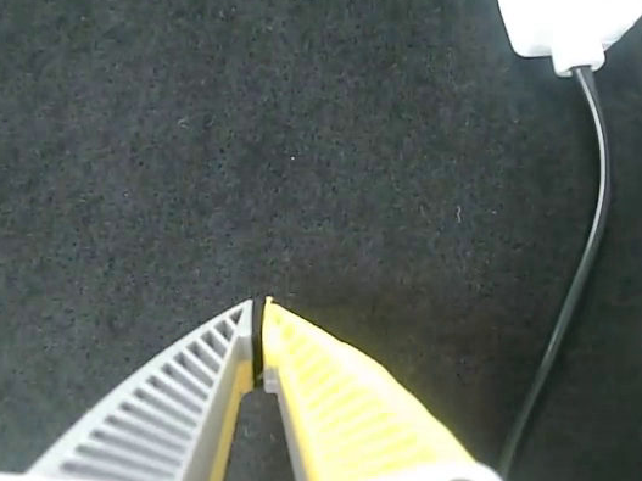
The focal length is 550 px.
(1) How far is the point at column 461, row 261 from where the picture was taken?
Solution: Approximately 15.0 centimetres.
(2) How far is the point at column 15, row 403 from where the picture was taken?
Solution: Approximately 14.0 centimetres.
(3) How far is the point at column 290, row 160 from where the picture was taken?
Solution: Approximately 15.2 centimetres.
